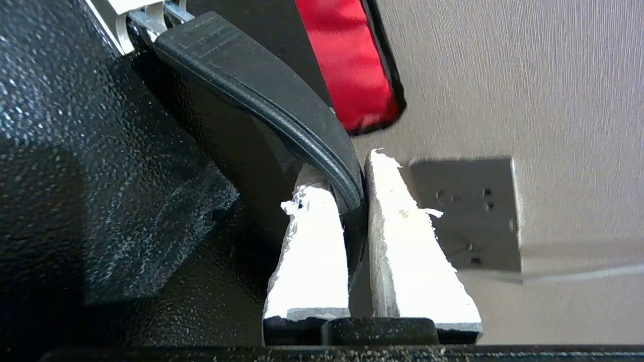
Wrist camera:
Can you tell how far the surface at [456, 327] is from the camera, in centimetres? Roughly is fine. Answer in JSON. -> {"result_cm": 7}
